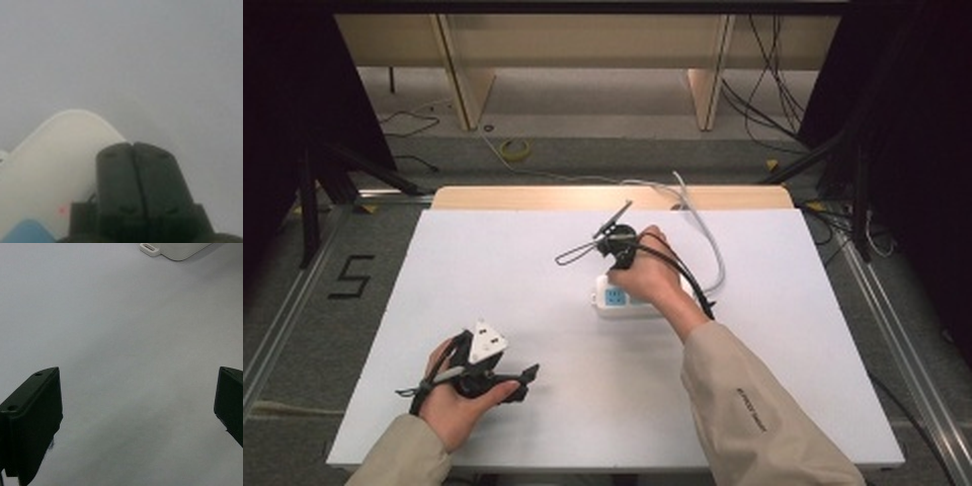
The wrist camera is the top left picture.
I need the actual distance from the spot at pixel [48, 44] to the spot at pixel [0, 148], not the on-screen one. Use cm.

distance from the spot at pixel [48, 44] to the spot at pixel [0, 148] is roughly 3.9 centimeters

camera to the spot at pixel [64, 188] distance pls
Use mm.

Looking through the camera, the spot at pixel [64, 188] is about 113 millimeters away.

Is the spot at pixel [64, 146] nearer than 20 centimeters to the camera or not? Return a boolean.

true

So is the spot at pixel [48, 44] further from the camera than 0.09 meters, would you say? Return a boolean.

true

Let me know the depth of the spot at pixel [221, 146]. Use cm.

From where the picture was taken, the spot at pixel [221, 146] is about 14.9 centimeters away.

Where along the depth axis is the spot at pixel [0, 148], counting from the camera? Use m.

The camera sees the spot at pixel [0, 148] at a depth of 0.141 meters.

